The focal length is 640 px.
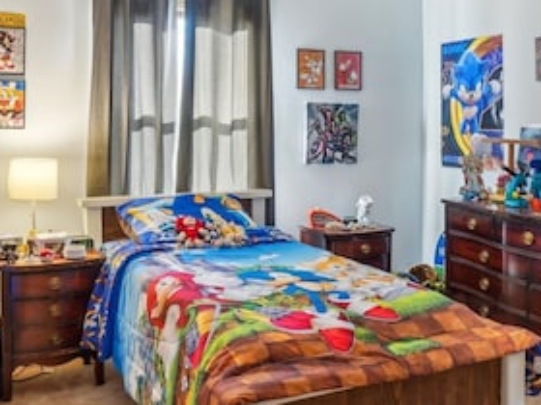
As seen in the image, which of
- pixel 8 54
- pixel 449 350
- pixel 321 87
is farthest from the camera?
pixel 321 87

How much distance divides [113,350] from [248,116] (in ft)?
5.95

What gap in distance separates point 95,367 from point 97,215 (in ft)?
3.01

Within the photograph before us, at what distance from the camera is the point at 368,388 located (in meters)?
2.20

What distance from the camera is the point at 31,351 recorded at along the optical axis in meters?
3.36

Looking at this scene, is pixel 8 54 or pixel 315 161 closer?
pixel 8 54

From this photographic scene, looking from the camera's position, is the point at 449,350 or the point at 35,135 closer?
the point at 449,350

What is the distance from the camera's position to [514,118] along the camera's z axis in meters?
4.29

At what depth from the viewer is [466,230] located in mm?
3921

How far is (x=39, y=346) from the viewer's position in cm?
337

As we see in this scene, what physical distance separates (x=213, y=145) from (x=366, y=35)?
60.2 inches

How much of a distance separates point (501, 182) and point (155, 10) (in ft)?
8.14

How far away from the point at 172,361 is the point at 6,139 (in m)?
2.02

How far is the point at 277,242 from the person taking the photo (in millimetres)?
3805

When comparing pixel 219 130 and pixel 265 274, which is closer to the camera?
pixel 265 274

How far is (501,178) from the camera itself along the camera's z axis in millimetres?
4162

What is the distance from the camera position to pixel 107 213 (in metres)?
3.92

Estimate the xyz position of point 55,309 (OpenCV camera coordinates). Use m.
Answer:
(-1.13, 0.55, 3.39)

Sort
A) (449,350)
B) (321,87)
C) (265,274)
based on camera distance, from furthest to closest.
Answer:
(321,87) → (265,274) → (449,350)

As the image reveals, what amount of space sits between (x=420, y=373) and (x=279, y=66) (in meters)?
2.81

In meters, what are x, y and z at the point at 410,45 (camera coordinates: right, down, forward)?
(1.11, -1.26, 4.97)

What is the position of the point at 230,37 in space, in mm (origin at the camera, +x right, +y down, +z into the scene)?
(-269, -1122, 4196)

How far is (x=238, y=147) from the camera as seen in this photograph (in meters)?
4.34
